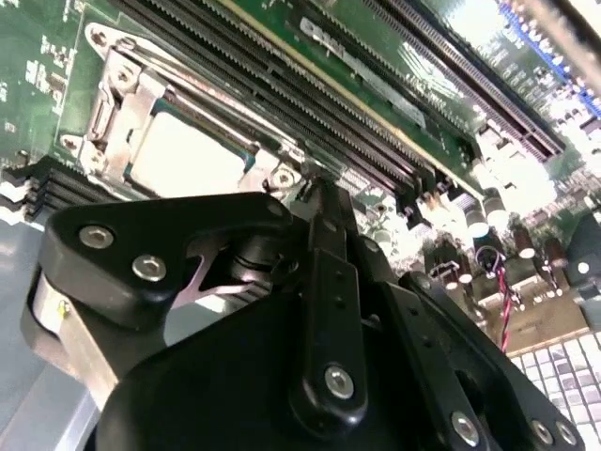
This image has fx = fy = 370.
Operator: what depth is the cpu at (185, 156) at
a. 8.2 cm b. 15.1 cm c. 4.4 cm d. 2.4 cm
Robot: b
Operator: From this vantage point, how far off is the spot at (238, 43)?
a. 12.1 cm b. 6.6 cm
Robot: a
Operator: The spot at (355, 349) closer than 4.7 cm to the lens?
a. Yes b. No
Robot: b
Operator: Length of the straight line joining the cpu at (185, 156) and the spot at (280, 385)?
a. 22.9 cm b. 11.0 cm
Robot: b
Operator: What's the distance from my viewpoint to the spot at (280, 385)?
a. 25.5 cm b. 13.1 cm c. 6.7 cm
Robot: c
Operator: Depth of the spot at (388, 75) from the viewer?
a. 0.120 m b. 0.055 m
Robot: a
